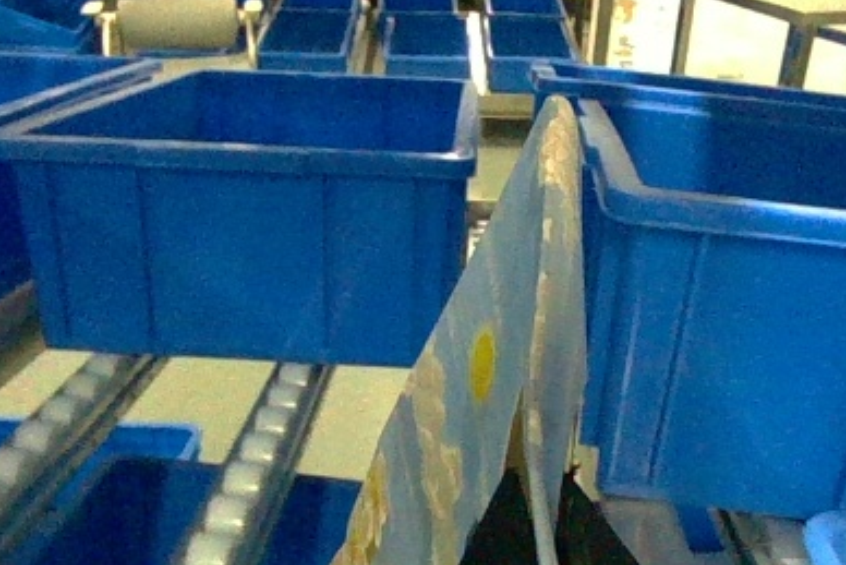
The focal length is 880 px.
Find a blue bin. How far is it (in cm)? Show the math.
Location: (147, 186)
Edge pixels: (24, 207), (462, 224)
Apparent size = √((462 − 24)² + (224 − 207)²) = 438 px
Physical size ≈ 31.3 cm
Depth = focal length × physical size ÷ apparent size = 880 × 31.3 ÷ 438 = 62.9 cm
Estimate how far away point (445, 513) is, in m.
0.132
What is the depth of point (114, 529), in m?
0.855
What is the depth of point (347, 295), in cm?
64.6
